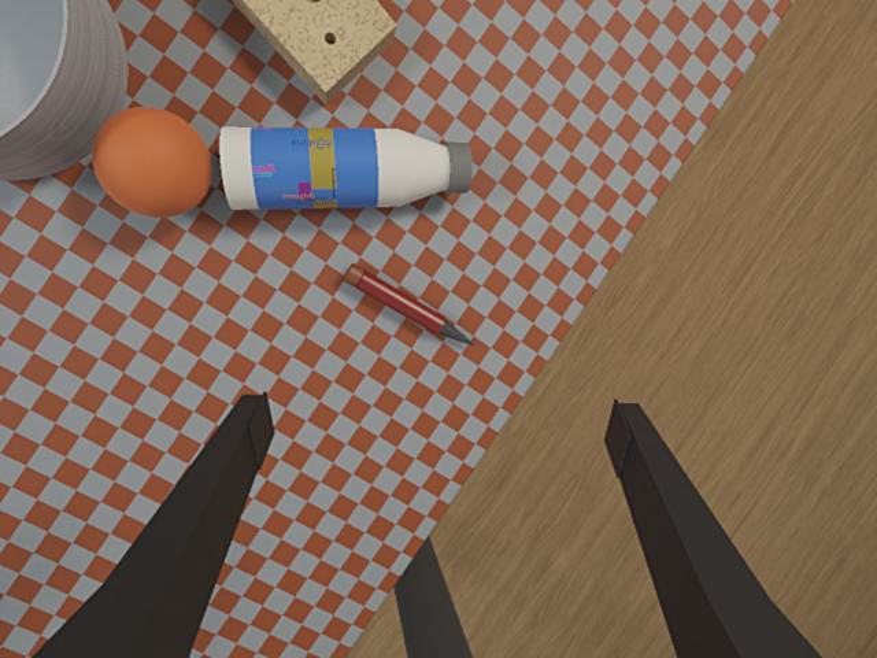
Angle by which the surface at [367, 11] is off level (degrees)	0
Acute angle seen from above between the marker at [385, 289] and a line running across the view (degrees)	31
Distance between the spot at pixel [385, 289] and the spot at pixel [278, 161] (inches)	3.9
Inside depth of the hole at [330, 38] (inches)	0.4
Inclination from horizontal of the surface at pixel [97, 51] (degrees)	89
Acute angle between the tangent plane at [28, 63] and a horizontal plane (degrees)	0
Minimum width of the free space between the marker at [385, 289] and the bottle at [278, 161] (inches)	1.4
